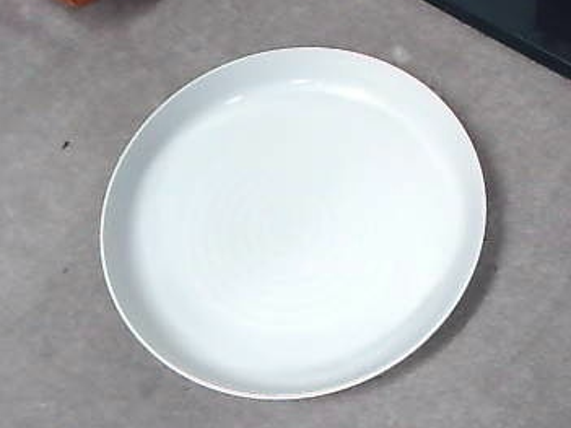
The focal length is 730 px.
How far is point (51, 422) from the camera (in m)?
0.359
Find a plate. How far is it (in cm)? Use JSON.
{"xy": [296, 220], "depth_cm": 36.4}
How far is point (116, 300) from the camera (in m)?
0.354
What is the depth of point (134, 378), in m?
0.358
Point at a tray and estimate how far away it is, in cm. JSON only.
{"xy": [562, 21], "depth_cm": 36.8}
